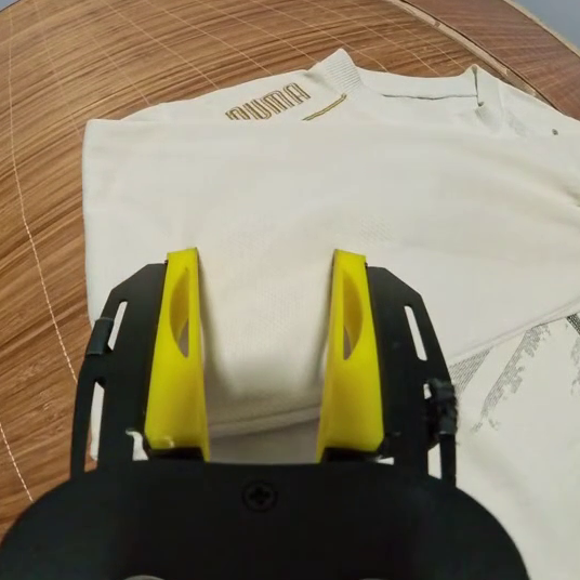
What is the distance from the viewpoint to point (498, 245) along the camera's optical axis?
21.1 centimetres

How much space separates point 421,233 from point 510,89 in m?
0.324

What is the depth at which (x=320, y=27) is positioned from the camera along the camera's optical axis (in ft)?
1.051

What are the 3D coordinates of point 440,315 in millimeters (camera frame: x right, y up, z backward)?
(98, -18, -187)

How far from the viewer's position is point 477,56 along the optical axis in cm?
34.6

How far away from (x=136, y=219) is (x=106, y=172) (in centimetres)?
5.4

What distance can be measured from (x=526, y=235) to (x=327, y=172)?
18.3 centimetres

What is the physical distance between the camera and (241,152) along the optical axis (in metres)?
0.216

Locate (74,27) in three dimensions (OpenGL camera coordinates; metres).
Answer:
(-0.374, 0.458, -0.319)

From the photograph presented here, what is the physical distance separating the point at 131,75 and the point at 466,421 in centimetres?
44.7

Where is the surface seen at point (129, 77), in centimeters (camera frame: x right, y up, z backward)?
(-17.7, 23.6, -25.8)

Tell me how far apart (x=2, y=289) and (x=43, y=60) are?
398mm

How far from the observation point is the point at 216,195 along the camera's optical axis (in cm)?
20.4

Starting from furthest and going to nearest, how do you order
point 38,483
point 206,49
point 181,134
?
point 206,49 → point 181,134 → point 38,483

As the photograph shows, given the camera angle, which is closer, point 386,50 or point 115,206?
point 115,206

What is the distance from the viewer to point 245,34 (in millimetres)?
301

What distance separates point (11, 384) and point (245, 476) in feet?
0.692

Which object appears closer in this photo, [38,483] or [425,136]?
[38,483]

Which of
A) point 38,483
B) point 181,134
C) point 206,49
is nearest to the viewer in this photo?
point 38,483

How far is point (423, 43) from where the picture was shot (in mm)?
333

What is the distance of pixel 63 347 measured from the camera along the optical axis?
16.6cm

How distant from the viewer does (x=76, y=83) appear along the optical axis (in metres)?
0.254
